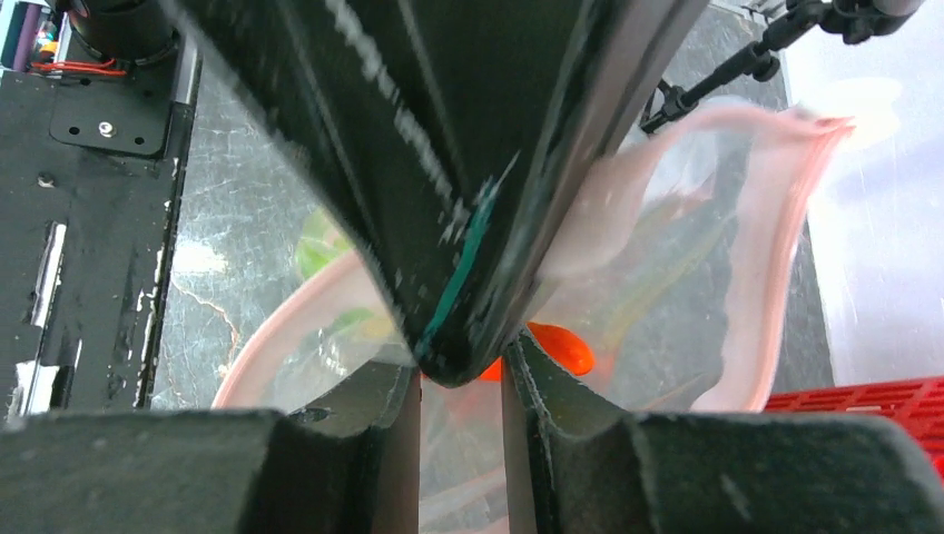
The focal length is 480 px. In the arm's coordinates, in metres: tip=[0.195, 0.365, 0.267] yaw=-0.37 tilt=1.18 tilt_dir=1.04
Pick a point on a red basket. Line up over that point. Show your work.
Red basket: at (906, 401)
Spot straight below the gripper: (350, 367)
Gap right in the image ≈ 0.389 m
Gap up in the image ≈ -0.026 m
Image right, in the arm's axes = (cos(yaw), sin(yaw)) = (cos(-0.37), sin(-0.37)) = (0.932, -0.362)
Image up, in the arm's axes = (-sin(yaw), cos(yaw)) = (0.362, 0.932)
Move = gap right * image right + gap up * image up = 0.389 * (0.932, -0.362) + (-0.026) * (0.362, 0.932) = (0.353, -0.165) m
New position = tip + move = (0.195, 0.365) + (0.353, -0.165) = (0.548, 0.200) m
Length of the move = sqrt(0.353^2 + (-0.165)^2) = 0.390 m
Already lined up (within 0.02 m)? 0.390 >= 0.02, so no
